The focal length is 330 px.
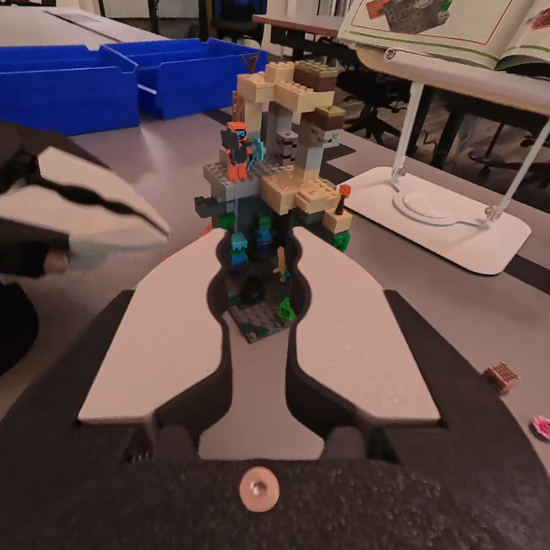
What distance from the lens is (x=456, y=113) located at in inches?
68.00

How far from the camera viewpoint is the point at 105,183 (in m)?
0.204

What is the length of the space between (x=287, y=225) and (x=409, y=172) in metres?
0.338

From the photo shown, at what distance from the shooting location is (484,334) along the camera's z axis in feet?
1.003

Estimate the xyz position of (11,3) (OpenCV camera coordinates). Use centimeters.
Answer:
(-181.8, -187.3, 209.6)

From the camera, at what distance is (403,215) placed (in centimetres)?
43.7

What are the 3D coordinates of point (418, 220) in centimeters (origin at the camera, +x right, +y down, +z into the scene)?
(18.0, -7.1, 42.9)

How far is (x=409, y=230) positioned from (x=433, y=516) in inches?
15.73

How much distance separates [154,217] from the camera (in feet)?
0.686

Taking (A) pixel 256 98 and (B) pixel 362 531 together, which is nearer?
(B) pixel 362 531

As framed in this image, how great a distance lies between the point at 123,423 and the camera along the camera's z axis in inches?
2.47

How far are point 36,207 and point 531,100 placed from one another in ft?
1.315

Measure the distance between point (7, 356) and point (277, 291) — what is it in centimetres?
21.1

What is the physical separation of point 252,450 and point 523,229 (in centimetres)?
43.1

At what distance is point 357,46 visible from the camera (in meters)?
0.415

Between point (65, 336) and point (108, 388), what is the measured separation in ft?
0.765

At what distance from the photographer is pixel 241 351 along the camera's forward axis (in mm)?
266

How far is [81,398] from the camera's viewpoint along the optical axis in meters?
0.066

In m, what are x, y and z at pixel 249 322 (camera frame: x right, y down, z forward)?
(-0.023, 0.038, 0.283)
